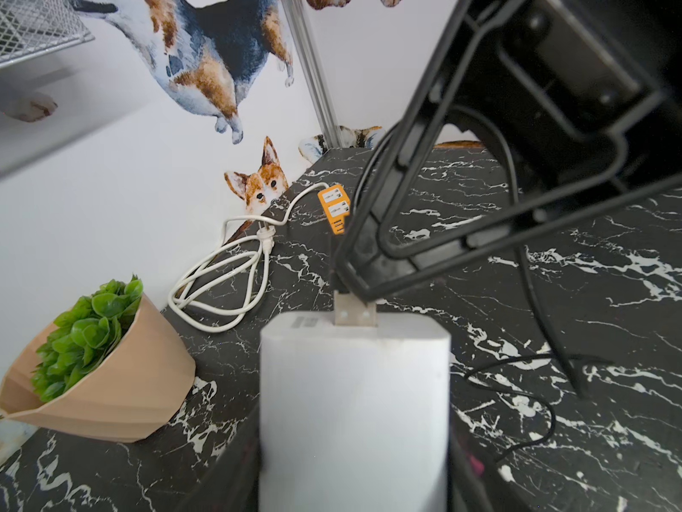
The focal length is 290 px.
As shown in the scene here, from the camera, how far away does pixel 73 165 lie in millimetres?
410

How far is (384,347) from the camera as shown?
2.69 inches

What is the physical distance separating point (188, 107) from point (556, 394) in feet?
2.085

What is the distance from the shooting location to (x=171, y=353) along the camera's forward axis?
341 mm

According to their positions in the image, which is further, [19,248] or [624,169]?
[19,248]

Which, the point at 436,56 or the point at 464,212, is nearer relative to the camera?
the point at 436,56

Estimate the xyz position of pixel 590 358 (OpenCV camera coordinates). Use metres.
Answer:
(0.230, 0.088, 0.254)

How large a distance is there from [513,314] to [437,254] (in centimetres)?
29.2

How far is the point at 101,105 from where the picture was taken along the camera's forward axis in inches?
16.62

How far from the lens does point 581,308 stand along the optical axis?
28.7 centimetres

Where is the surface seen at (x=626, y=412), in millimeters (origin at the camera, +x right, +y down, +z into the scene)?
(231, 118, 223)

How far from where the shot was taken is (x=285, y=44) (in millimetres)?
634

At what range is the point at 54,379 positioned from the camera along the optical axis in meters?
0.270

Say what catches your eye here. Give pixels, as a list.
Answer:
- white charger (352, 400)

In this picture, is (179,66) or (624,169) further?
(179,66)

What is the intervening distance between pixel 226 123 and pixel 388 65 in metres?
0.352

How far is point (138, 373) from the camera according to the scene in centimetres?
29.8

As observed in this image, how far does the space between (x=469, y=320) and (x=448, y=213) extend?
0.613 feet
